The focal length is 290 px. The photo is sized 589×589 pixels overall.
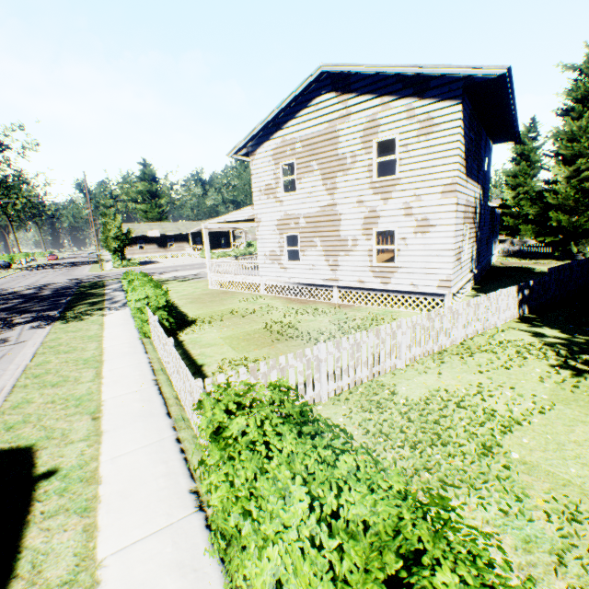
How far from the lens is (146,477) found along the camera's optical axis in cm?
439

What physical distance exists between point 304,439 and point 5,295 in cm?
2970

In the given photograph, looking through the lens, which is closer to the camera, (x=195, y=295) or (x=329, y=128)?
(x=329, y=128)

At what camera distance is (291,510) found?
6.08ft

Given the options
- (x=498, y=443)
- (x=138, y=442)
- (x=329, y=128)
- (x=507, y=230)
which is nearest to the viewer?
(x=498, y=443)

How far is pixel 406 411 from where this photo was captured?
5609 millimetres

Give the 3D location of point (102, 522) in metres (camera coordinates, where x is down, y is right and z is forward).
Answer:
(2.87, -2.42, 3.72)

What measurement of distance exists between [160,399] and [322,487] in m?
5.48

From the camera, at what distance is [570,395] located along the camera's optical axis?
19.6ft

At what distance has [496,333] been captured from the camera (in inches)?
371

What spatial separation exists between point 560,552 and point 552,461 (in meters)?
1.56

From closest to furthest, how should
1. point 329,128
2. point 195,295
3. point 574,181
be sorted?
1. point 329,128
2. point 195,295
3. point 574,181

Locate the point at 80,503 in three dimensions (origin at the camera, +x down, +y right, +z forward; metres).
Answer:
(2.84, -2.90, 3.99)

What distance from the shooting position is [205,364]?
8359mm

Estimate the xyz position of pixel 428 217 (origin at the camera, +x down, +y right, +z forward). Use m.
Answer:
(-2.93, 5.11, 11.23)

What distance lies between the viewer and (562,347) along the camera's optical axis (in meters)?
8.19

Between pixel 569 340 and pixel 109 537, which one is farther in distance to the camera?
pixel 569 340

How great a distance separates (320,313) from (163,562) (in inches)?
404

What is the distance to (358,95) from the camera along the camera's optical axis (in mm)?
11930

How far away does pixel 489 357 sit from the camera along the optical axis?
7656mm

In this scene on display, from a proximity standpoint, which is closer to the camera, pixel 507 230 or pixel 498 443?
pixel 498 443

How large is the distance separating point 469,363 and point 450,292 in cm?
443

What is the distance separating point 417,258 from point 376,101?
6.34 m
